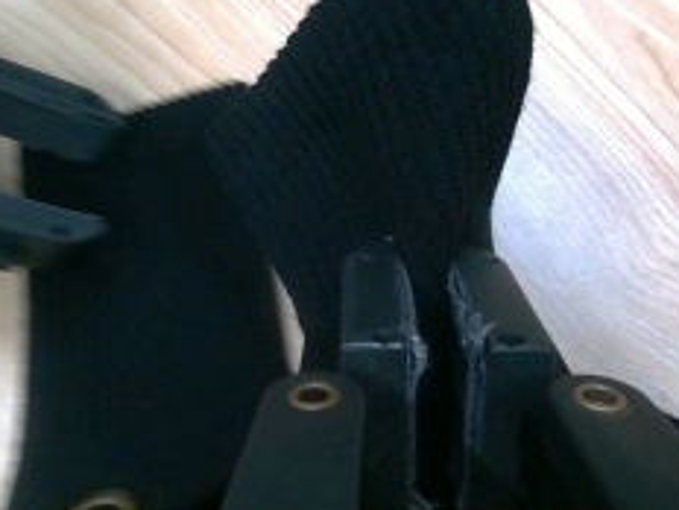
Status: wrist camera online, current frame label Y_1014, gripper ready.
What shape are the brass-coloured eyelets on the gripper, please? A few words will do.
Round, like rings
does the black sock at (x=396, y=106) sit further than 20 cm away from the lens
No.
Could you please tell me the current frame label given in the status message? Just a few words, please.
Y_1014
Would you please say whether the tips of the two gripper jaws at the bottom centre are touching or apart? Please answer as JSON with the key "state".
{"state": "apart"}
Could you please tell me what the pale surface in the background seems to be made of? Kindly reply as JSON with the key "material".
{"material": "wood or wood-effect laminate"}
